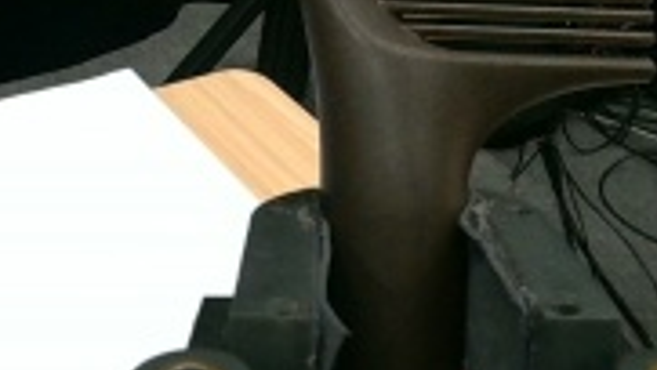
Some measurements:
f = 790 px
In the real scene, the surface at (245, 99) and the dark brown comb at (393, 248) are separated by 440 mm, point to point.
The straight-line distance between the surface at (114, 172) and the surface at (63, 204) is 36 mm.
The actual distance between the surface at (422, 59) and the surface at (157, 190) is close to 340 mm.
Going straight from the surface at (379, 59) to the surface at (81, 161) covers 359 mm.
In this image, the depth of the dark brown comb at (393, 248) is roughly 94 mm.
Measured from the camera, the surface at (422, 59) is 91 mm away.
The estimated depth of the surface at (157, 190) from the camera is 415 mm.
From where the picture was taken, the surface at (81, 161) is about 422 mm away.
